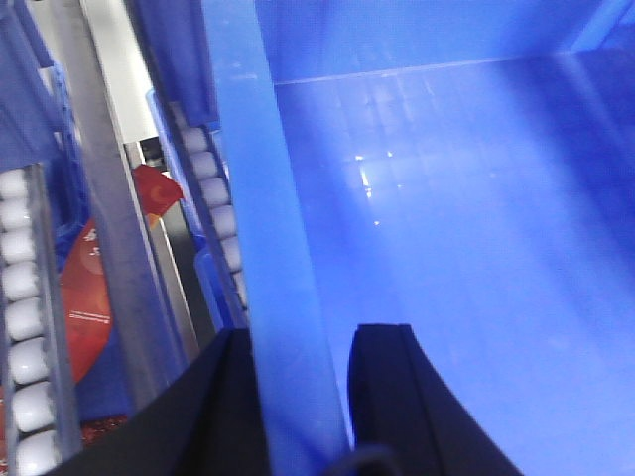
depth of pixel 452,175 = 309 mm
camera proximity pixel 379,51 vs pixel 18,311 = pixel 379,51
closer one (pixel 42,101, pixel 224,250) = pixel 224,250
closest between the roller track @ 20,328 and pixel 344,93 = pixel 344,93
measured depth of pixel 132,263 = 381 mm
